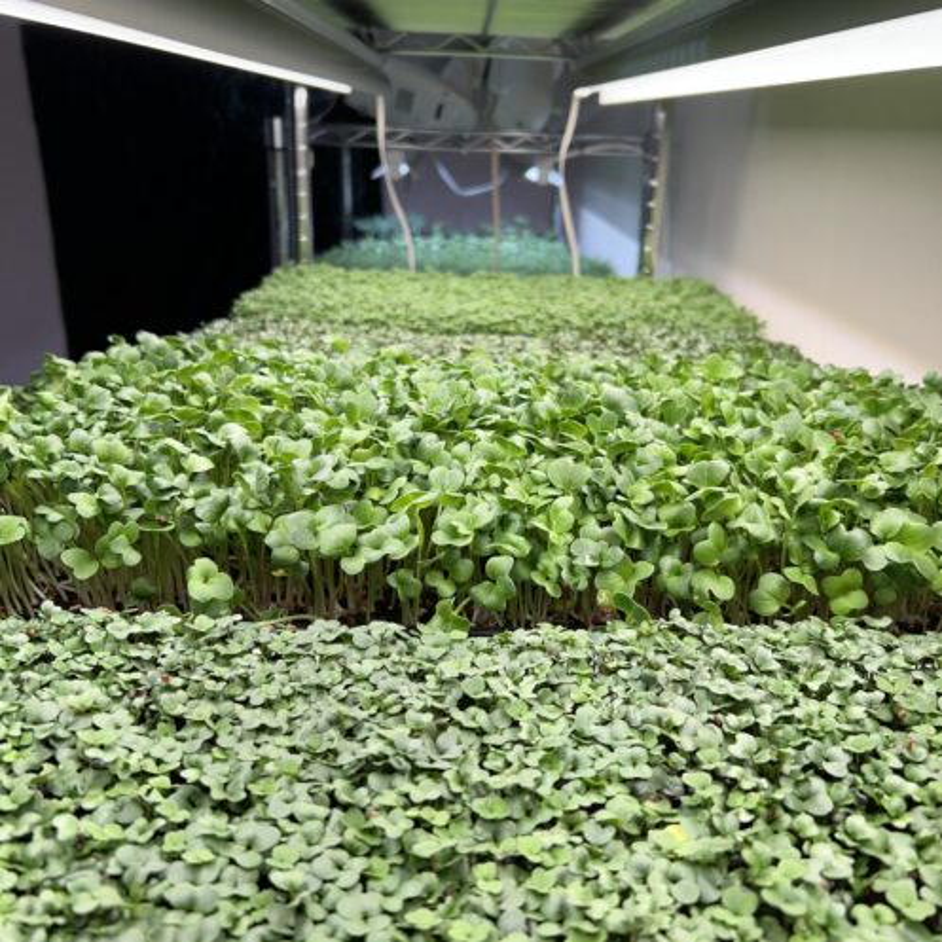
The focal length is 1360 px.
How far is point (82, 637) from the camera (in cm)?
90.2
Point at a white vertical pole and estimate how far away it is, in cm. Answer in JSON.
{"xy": [302, 177], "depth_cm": 174.7}
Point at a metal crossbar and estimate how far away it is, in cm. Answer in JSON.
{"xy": [476, 143], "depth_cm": 185.2}
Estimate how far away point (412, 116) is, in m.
2.01
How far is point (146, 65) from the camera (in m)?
1.51
